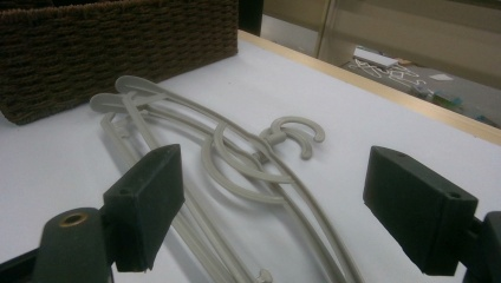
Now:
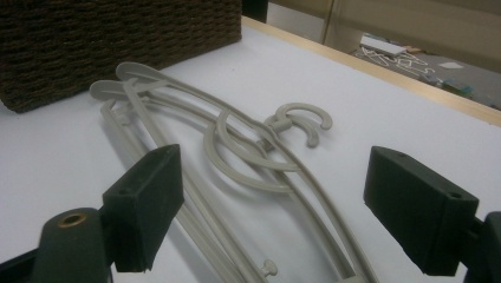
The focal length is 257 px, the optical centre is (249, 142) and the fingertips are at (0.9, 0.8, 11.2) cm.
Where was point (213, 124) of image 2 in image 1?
[210, 137]
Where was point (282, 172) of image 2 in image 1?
[277, 184]
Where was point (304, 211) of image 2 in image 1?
[298, 222]
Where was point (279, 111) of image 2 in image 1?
[274, 124]
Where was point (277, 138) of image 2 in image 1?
[271, 151]
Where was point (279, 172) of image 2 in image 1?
[274, 184]
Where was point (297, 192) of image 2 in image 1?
[291, 203]
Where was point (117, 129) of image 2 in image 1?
[116, 141]
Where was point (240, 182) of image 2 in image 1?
[236, 193]
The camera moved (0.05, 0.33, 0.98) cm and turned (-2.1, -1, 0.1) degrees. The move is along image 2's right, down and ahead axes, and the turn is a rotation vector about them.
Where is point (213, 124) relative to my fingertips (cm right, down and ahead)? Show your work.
In image 1: (210, 137)
Lens distortion: small
With the camera's turn undone = (210, 137) rotated by (2.1, 1, -0.1) degrees = (215, 128)
Disparity in y = 128 − 124 = 4 px, too small to triangulate
Depth by eye ≈ 28.7 cm
Right of the camera = (x − centre x) × depth ÷ focal length = (213 − 249) × 28.7 ÷ 257 = -4.0 cm
Down from the camera = (y − centre y) × depth ÷ focal length = (124 − 142) × 28.7 ÷ 257 = -2.0 cm
From the fingertips = (right, down, depth) − fingertips = (-4.0, -2.0, 28.7) − (0.9, 0.8, 11.2) = (-4.9, -2.8, 17.5) cm
Between the fingers? no
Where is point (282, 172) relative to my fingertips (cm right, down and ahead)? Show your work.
In image 1: (277, 184)
Lens distortion: small
With the camera's turn undone = (277, 184) rotated by (2.1, 1, -0.1) degrees = (281, 174)
Disparity in y = 174 − 172 = 2 px, too small to triangulate
Depth by eye ≈ 23.8 cm
Right of the camera = (x − centre x) × depth ÷ focal length = (282 − 249) × 23.8 ÷ 257 = 3.1 cm
Down from the camera = (y − centre y) × depth ÷ focal length = (172 − 142) × 23.8 ÷ 257 = 2.8 cm
From the fingertips = (right, down, depth) − fingertips = (3.1, 2.8, 23.8) − (0.9, 0.8, 11.2) = (2.2, 2.0, 12.6) cm
Between the fingers? no
